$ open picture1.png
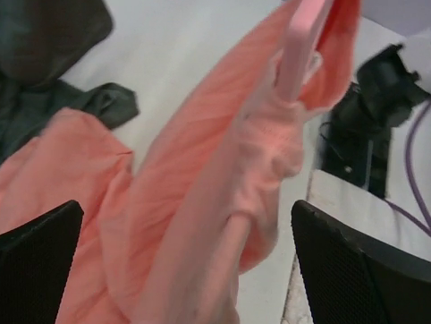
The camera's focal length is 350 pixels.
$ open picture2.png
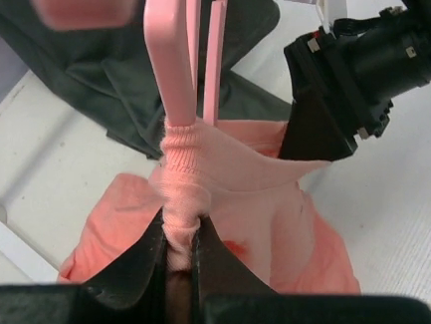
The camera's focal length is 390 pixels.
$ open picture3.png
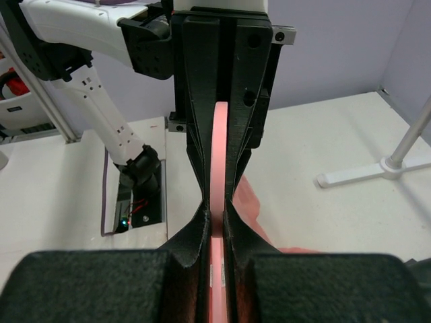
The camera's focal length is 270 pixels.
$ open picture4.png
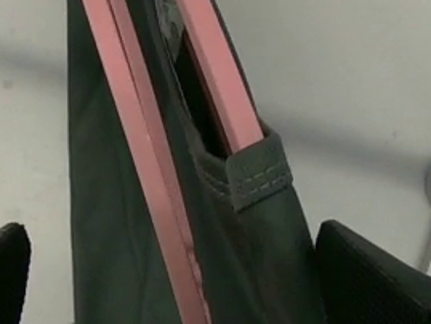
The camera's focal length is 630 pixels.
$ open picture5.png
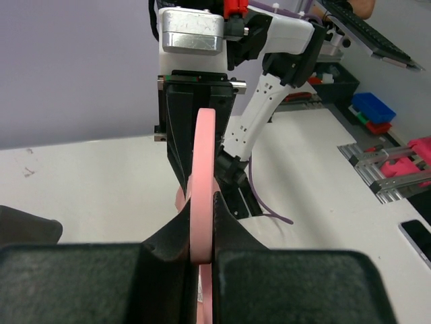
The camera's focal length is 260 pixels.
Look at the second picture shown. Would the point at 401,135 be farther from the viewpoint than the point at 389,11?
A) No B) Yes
B
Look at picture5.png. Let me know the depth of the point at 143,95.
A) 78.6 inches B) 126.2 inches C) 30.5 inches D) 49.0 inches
C
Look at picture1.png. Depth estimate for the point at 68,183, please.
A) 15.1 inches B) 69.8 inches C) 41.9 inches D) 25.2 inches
A
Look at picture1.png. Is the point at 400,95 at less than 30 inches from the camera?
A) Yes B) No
A
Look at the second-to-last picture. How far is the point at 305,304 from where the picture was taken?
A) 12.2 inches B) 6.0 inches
B
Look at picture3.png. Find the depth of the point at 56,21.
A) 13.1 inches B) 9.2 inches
A
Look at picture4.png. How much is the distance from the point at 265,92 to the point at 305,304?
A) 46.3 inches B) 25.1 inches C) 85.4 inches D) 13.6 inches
D
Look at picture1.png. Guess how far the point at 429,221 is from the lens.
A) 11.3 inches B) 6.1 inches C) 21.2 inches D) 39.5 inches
C
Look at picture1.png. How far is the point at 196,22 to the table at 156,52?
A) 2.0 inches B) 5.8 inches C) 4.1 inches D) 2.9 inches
C
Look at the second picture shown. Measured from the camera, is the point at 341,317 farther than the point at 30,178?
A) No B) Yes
A
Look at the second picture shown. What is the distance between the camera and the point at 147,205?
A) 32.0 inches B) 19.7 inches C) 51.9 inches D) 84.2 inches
B
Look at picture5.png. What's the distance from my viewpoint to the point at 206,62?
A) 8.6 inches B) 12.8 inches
A
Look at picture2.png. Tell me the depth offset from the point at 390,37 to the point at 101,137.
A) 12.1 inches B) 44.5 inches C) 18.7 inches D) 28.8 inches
A
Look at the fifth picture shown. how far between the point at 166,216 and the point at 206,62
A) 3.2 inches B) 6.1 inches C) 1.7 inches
B
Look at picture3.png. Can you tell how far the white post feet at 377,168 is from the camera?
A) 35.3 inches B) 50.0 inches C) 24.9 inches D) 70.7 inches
C
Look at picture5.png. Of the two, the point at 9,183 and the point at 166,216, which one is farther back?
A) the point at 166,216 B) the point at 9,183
B
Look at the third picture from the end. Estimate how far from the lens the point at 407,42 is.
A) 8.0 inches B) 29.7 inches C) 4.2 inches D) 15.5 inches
B
